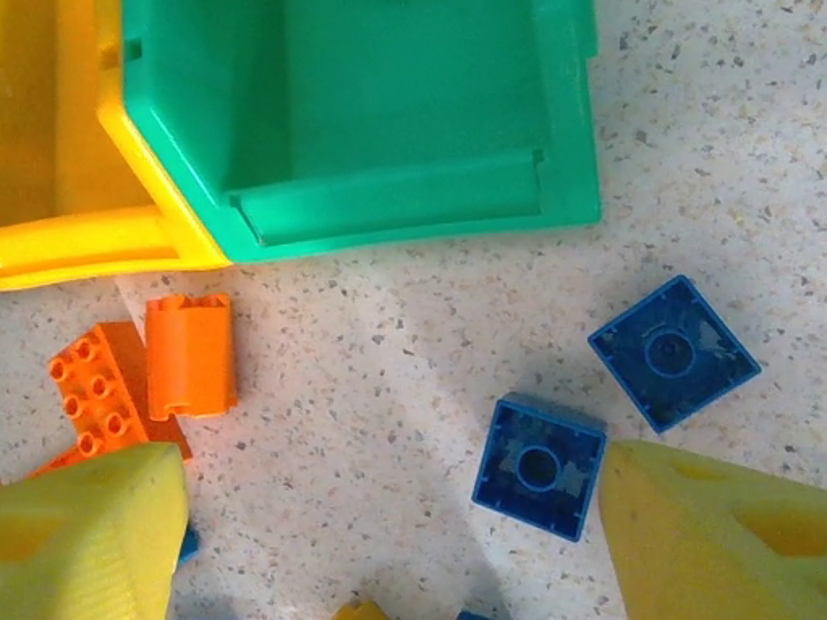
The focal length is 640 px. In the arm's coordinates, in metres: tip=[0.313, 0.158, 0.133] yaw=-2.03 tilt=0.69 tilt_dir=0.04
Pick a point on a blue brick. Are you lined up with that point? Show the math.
Blue brick: pixel (539, 467)
Spot straight below the gripper: (518, 397)
Offset right in the picture ≈ 0.006 m
Offset up in the picture ≈ -0.021 m
Picture right, in the arm's axes = (cos(yaw), sin(yaw)) = (cos(-2.03), sin(-2.03)) = (-0.443, -0.896)
Picture up, in the arm's axes = (-sin(yaw), cos(yaw)) = (0.896, -0.443)
Move = offset right × picture right + offset up × picture up = 0.006 × (-0.443, -0.896) + (-0.021) × (0.896, -0.443) = (-0.021, 0.004) m
Goal = tip + move = (0.313, 0.158) + (-0.021, 0.004) = (0.292, 0.162) m
Length of the move = √((-0.021)² + 0.004²) = 0.021 m
Lined up (within 0.02 m)? 0.021 ≥ 0.02, so no
